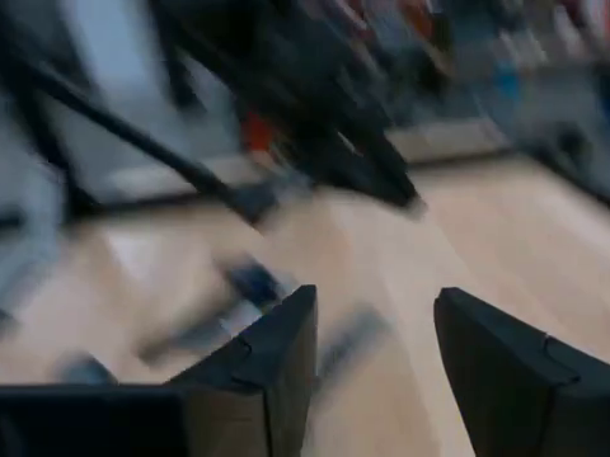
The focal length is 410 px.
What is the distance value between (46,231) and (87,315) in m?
0.201

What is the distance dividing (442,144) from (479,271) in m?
0.344

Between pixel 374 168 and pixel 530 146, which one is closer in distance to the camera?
pixel 374 168

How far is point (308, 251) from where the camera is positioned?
1.676ft

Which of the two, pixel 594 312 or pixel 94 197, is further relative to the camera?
pixel 94 197

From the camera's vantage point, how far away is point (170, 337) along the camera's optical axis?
16.10 inches

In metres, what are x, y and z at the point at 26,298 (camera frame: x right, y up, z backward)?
(-0.328, -0.083, -0.506)

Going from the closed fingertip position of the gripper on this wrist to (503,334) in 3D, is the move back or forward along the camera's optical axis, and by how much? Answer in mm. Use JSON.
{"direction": "back", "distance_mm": 35}

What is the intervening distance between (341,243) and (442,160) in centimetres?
27.3

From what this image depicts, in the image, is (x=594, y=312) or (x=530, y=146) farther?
(x=530, y=146)

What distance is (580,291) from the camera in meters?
0.382

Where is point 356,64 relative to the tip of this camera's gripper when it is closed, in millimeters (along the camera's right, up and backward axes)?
(14, 120, -143)

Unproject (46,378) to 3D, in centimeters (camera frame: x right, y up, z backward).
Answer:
(-23.3, -13.7, -38.7)

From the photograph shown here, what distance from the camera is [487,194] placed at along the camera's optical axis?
57.4 centimetres

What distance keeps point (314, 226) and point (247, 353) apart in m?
0.495

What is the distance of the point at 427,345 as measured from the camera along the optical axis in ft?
1.161

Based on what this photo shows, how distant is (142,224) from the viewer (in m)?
0.644

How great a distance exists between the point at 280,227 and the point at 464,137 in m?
0.392

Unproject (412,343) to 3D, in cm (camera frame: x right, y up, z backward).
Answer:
(9.5, -10.2, -35.8)

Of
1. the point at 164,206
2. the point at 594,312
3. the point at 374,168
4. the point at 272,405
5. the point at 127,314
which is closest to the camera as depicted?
the point at 272,405

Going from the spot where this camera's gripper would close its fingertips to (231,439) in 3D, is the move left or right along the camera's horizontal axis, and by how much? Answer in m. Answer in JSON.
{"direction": "left", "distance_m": 0.026}

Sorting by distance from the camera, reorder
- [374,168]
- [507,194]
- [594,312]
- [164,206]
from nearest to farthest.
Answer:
[374,168], [594,312], [507,194], [164,206]

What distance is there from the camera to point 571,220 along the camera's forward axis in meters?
0.486

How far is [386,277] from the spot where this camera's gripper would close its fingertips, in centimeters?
34.4

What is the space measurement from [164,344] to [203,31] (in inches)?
11.28

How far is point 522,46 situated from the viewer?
1.820 m

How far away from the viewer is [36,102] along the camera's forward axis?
1.957ft
